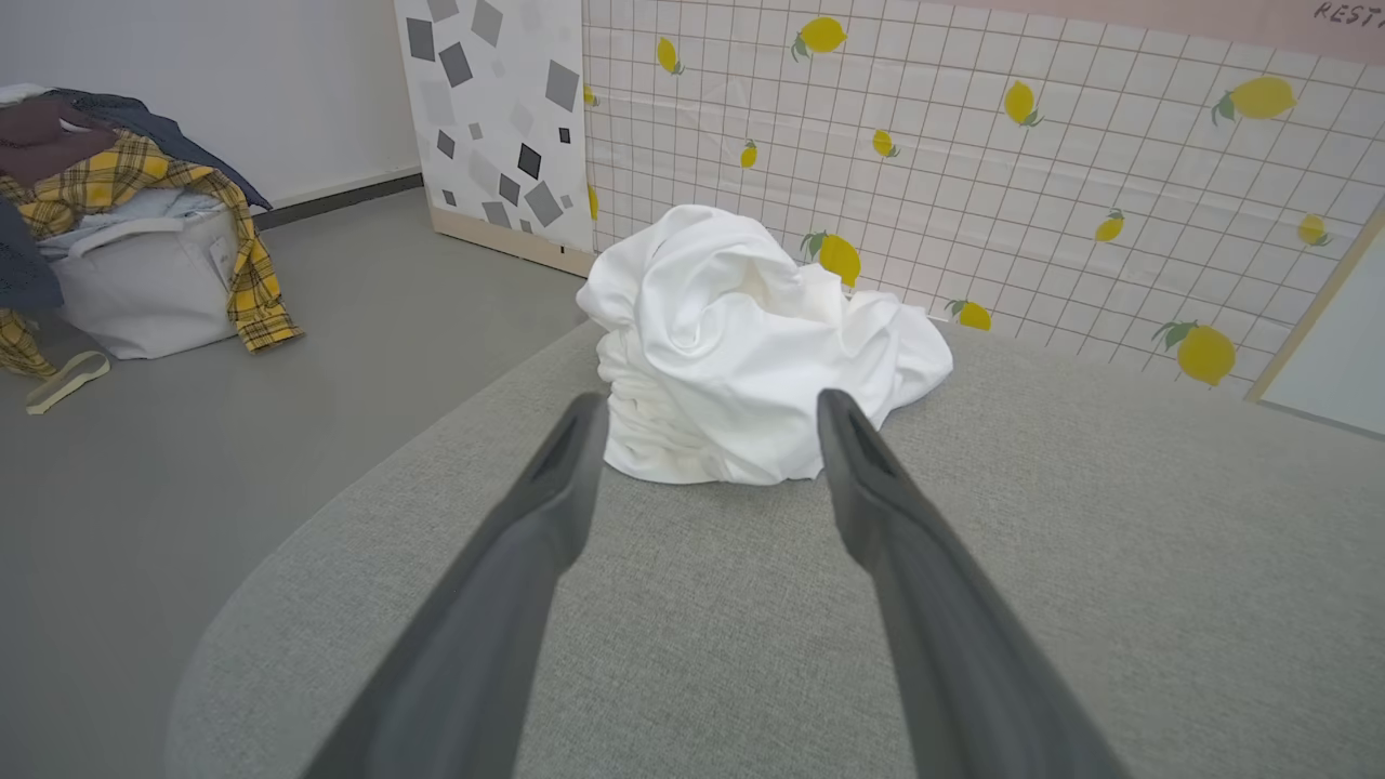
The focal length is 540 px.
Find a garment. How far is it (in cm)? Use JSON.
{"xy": [742, 333], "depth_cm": 24.3}
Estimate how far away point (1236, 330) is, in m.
0.723
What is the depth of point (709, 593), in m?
0.233
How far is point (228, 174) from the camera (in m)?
0.934
